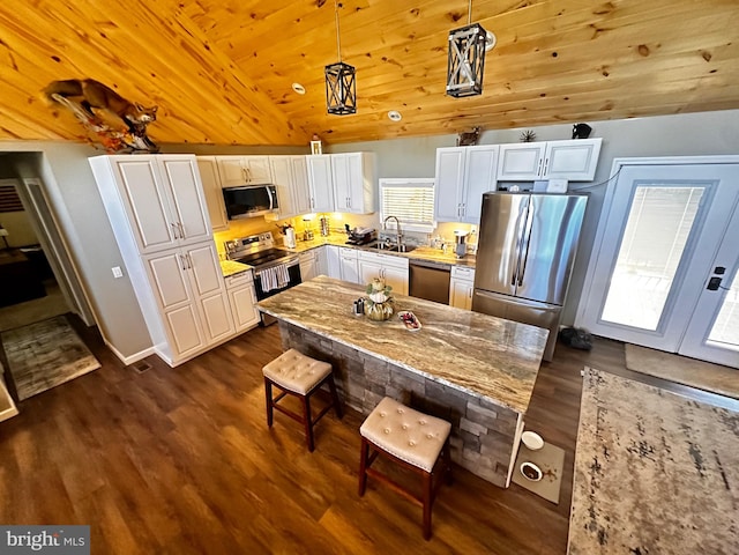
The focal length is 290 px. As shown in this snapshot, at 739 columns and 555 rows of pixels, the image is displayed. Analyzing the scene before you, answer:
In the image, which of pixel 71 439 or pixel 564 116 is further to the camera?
pixel 564 116

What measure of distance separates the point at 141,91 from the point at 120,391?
311cm

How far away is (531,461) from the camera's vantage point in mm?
2217

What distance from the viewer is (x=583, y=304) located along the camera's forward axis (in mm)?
3680

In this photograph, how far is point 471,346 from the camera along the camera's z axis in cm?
200

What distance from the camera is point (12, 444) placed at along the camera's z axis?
8.28ft

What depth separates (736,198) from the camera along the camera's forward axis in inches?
109

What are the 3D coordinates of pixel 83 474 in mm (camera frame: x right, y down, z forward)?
(-2234, 1539, 2258)

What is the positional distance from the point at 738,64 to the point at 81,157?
18.7 feet

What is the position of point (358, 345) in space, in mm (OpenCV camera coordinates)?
(-77, 473, 2021)

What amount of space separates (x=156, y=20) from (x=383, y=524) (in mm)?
4225

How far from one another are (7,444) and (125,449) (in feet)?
3.57

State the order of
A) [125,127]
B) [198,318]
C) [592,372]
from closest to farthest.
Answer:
[592,372]
[125,127]
[198,318]

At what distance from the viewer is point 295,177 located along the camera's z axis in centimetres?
464

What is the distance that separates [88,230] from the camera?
3.12 metres

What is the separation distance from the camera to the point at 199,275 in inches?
138

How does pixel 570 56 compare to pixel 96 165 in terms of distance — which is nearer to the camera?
pixel 570 56

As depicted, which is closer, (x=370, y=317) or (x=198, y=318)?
(x=370, y=317)

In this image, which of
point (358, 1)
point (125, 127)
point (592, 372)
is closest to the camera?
point (592, 372)

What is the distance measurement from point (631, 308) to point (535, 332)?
2.34m

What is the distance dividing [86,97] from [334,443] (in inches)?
149

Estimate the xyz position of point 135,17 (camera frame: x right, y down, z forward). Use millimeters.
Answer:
(-1896, -2102, 2342)

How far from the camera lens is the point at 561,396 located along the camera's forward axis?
2812 mm
